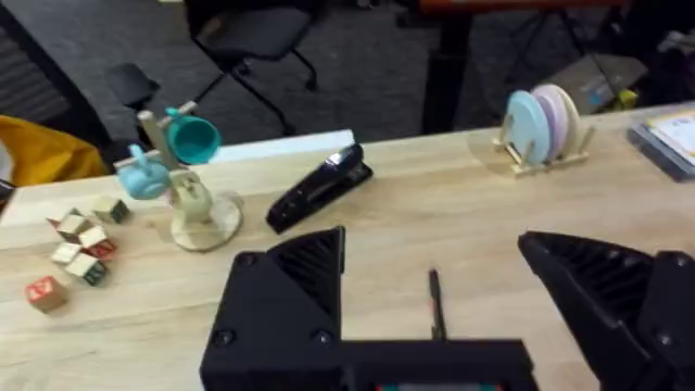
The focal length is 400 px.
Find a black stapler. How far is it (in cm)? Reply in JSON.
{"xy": [343, 172], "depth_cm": 59.7}
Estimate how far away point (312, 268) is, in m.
0.140
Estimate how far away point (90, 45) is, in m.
3.049
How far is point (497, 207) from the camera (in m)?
0.590
